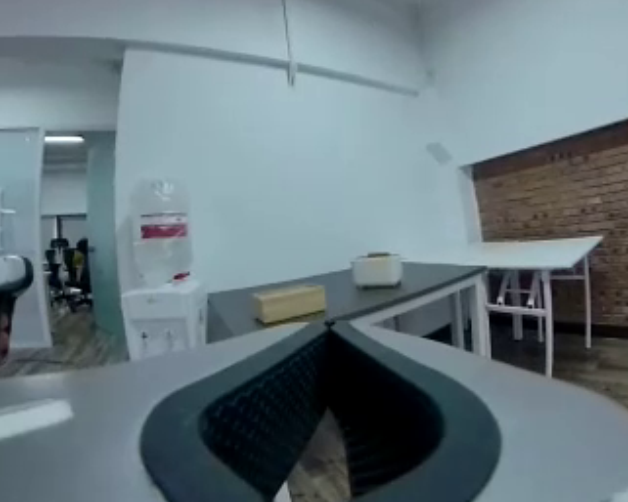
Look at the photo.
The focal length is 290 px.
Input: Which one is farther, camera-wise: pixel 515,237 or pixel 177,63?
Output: pixel 515,237
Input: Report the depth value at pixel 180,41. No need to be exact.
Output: 4 feet
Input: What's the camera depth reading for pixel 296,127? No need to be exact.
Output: 5 feet
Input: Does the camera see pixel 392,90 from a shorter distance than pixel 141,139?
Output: no
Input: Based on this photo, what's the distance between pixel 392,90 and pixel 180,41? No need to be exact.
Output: 5 feet
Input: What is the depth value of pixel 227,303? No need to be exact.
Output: 4 feet
